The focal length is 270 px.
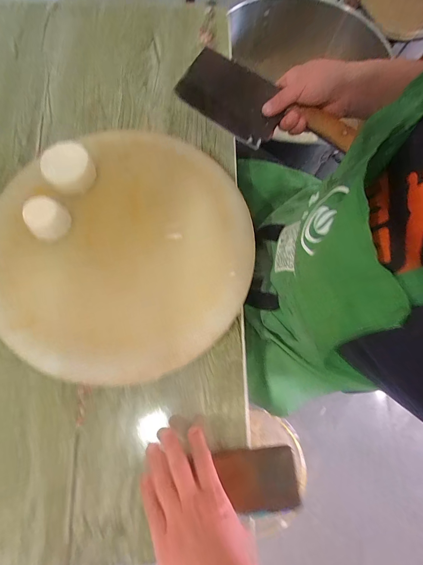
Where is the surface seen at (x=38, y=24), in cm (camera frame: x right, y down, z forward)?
(-35.5, -53.0, 55.5)

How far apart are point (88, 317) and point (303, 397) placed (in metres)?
0.35

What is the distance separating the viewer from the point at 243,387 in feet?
1.30

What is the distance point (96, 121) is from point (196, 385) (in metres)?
0.50

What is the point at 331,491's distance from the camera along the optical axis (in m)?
0.83

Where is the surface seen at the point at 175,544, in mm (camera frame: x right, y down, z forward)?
(-33, 240, 248)

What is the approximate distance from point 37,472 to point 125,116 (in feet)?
1.94

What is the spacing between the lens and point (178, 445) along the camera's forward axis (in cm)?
32.3

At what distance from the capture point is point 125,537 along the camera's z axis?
33.6cm

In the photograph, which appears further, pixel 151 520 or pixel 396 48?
pixel 396 48

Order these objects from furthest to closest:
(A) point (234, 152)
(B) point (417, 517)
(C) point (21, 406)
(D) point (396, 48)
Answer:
(B) point (417, 517) > (D) point (396, 48) > (A) point (234, 152) > (C) point (21, 406)

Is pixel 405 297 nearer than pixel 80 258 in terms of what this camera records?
Yes

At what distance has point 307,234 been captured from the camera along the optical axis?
1.007ft

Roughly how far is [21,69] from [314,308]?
28.21 inches

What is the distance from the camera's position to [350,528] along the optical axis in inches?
31.86

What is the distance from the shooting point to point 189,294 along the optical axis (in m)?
0.40

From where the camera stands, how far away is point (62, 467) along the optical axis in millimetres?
360

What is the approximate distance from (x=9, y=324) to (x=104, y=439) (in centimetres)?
20.0

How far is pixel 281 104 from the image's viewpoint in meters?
0.37

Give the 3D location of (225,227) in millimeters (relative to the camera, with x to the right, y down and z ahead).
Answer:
(21, -86, 426)

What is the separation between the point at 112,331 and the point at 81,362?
0.05 meters

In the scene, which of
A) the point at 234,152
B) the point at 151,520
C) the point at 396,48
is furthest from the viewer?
the point at 396,48

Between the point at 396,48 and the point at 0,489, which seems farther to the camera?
the point at 396,48
